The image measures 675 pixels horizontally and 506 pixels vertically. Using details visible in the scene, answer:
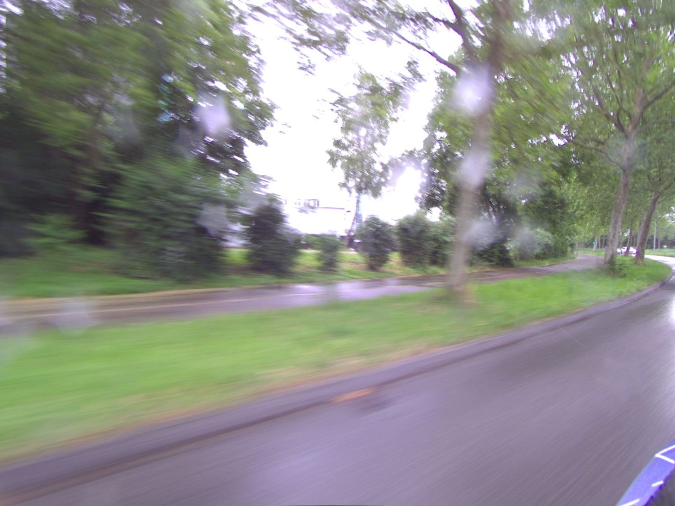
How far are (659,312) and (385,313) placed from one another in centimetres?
735

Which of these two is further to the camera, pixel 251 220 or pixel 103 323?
pixel 251 220

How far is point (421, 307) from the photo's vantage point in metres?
9.40

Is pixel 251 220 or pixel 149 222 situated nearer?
pixel 149 222

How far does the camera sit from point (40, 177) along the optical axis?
12.1m

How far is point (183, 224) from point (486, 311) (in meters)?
7.87

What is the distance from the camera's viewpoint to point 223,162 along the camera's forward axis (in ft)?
71.0

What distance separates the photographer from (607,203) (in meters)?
30.4

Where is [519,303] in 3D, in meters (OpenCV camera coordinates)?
(4.30, 1.14, 9.93)

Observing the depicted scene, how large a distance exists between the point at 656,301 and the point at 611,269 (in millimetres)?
8294

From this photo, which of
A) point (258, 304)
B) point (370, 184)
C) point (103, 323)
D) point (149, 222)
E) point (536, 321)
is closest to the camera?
point (103, 323)

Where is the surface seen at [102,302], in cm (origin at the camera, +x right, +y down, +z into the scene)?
(-512, 105, 907)

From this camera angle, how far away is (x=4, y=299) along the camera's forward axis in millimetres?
8894

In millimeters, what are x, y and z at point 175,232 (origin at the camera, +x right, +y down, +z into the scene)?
(-4474, -537, 11529)

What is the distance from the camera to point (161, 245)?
11.4 m

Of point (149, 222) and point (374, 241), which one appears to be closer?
point (149, 222)

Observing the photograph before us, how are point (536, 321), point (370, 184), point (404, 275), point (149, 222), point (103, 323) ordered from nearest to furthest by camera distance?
point (103, 323), point (536, 321), point (149, 222), point (404, 275), point (370, 184)

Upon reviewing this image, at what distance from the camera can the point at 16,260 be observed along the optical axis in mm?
11602

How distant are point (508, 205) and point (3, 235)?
92.9ft

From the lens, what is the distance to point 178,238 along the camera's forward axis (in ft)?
38.1

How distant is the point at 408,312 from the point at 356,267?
972cm

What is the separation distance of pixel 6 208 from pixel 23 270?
2009mm

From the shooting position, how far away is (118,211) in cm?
1168
